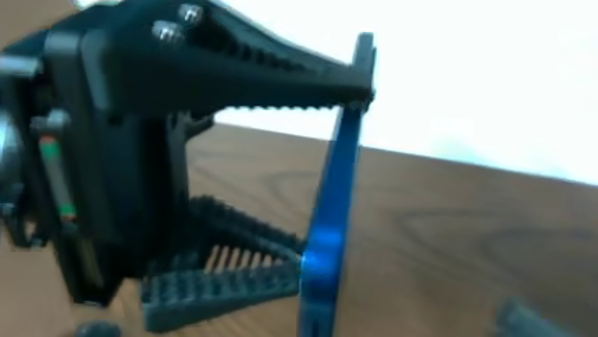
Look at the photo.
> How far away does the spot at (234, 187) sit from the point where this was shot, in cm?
62.2 cm.
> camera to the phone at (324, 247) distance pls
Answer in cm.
8.6 cm.
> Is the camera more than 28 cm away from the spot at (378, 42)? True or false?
True.
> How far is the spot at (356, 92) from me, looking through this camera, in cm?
12.8 cm.
